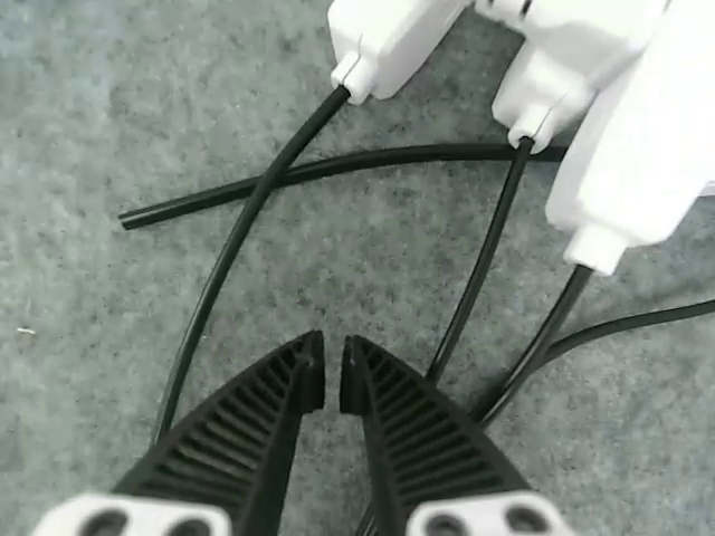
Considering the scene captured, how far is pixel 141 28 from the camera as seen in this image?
137mm

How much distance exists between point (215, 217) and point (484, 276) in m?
0.071

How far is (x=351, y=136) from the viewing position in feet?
0.458

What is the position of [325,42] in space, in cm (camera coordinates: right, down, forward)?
(-0.7, -6.1, 14.1)

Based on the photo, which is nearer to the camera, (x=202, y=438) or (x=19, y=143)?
(x=202, y=438)

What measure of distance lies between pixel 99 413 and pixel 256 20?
11.2cm

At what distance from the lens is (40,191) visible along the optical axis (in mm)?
133

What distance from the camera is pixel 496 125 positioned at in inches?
5.68

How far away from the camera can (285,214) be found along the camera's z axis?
0.137 meters

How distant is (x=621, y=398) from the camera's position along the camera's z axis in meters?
0.141

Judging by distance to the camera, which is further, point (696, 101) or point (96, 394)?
point (96, 394)

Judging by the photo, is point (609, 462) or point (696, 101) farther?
point (609, 462)

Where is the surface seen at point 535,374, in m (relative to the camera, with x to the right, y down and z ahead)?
(0.050, 0.031, 0.139)

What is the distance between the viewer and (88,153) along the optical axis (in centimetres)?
13.4

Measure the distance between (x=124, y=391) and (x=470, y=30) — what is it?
13.7 cm

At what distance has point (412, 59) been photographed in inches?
5.10

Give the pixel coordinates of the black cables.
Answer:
(229, 252)

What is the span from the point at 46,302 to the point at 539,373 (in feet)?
0.432
